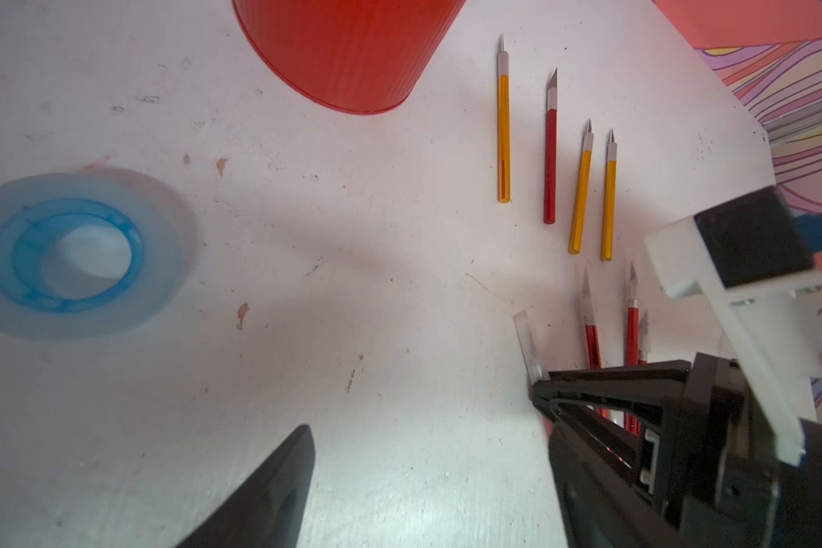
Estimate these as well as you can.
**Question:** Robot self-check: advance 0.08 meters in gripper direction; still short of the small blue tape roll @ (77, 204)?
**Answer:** no

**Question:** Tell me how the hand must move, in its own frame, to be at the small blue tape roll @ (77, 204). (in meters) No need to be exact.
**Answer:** Shift 0.12 meters left, 0.06 meters up and 0.04 meters forward.

